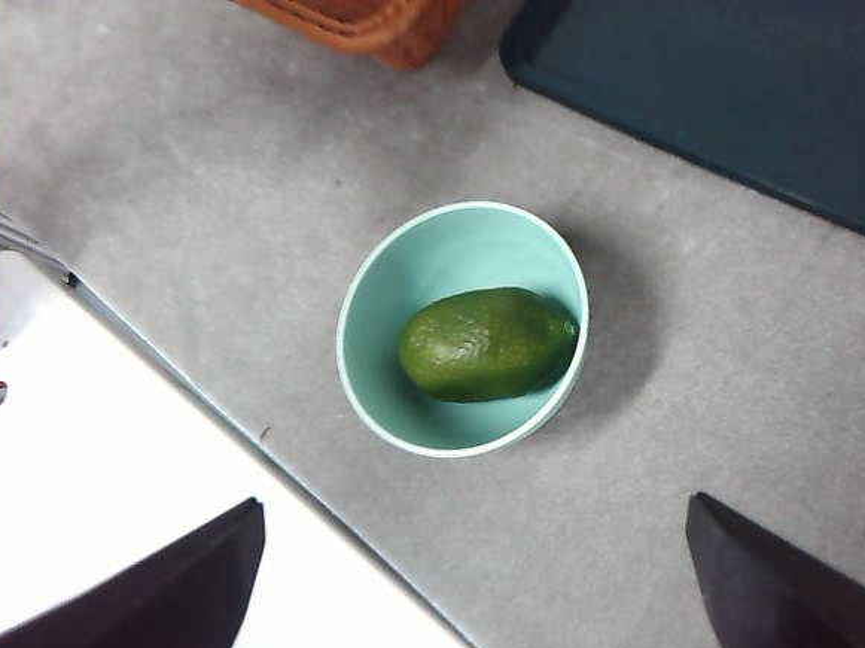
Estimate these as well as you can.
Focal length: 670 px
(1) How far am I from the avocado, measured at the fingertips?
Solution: 6.9 inches
